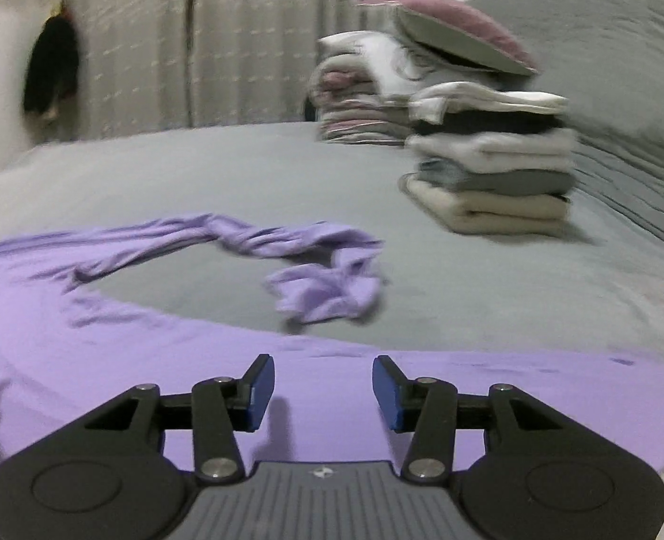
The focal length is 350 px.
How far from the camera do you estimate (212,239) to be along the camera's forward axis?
13.61 inches

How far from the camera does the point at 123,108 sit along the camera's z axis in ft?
6.872

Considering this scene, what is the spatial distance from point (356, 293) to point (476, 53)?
843mm

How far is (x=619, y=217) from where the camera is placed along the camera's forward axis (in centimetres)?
46.0

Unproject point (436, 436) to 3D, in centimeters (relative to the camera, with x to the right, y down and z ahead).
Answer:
(2.2, 3.4, 6.4)

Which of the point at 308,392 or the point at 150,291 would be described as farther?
the point at 150,291

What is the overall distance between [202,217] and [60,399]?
23.8cm

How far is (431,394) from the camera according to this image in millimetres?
84

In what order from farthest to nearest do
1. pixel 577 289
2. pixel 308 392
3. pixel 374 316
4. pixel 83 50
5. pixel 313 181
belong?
pixel 83 50 → pixel 313 181 → pixel 577 289 → pixel 374 316 → pixel 308 392

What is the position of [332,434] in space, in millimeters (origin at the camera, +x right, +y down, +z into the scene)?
(0, 76, 152)

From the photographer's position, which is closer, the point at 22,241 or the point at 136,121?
the point at 22,241

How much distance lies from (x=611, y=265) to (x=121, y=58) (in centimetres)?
290.0

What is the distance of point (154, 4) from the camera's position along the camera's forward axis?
177.2cm

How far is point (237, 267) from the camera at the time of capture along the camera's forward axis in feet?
0.965

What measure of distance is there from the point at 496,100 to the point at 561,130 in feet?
0.367

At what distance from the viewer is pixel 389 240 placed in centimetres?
36.8

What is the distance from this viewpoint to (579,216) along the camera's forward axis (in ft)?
1.544

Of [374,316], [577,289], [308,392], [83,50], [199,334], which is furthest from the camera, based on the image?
[83,50]

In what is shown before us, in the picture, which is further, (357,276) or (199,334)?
(357,276)

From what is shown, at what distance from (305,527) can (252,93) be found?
8.617 feet

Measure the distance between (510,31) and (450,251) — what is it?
3.231 feet

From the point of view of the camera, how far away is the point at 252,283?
0.273 m

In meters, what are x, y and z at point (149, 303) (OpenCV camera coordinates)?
(-0.136, 0.025, 0.239)
